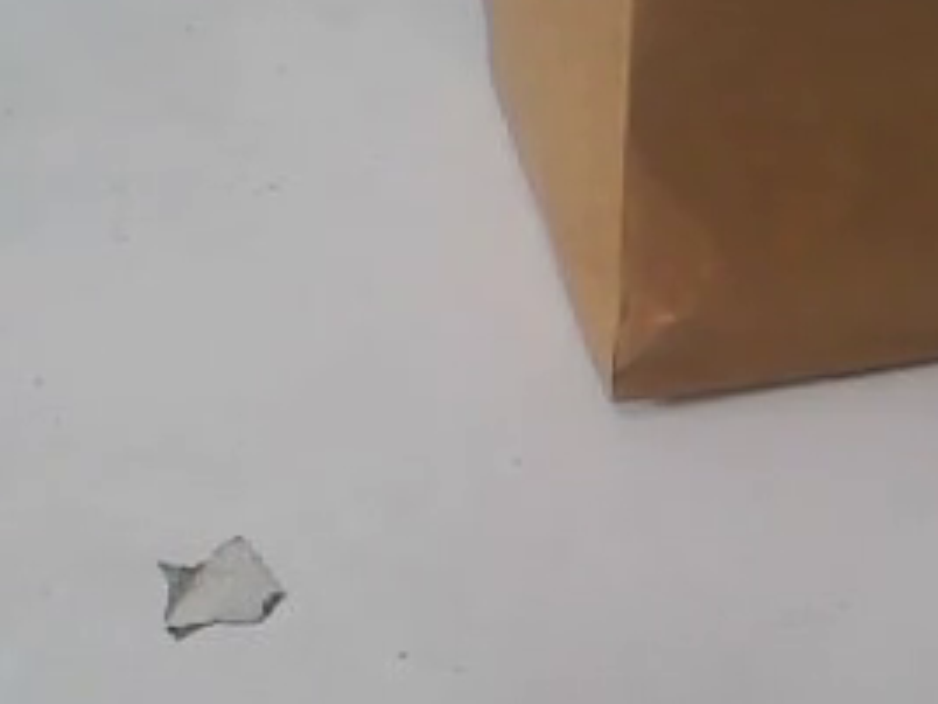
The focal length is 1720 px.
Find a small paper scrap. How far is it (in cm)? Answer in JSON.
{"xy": [225, 590], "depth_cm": 30.6}
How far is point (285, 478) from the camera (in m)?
0.328
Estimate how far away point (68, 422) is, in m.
0.338
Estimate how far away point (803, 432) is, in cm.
34.1
